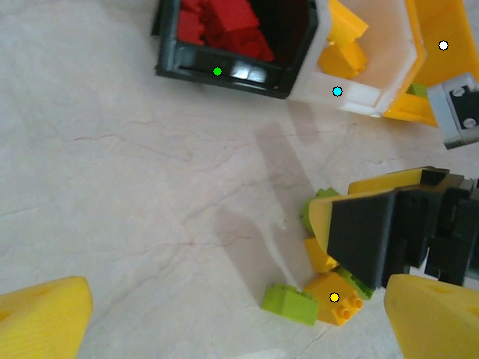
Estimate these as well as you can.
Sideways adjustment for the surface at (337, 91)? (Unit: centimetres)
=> About 9.8 cm right.
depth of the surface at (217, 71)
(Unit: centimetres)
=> It's about 23.6 cm away.
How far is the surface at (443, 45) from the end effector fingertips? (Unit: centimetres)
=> That's about 43.4 cm.
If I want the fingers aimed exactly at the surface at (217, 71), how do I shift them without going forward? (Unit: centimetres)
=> Move 1.5 cm left and 4.8 cm up to align with the surface at (217, 71).
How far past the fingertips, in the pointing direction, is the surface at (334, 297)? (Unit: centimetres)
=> Estimated 10.8 cm.
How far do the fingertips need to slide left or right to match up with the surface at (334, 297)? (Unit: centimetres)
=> 8.2 cm right, approximately.
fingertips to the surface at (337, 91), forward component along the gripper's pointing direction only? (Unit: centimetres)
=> About 22.3 cm along the axis.
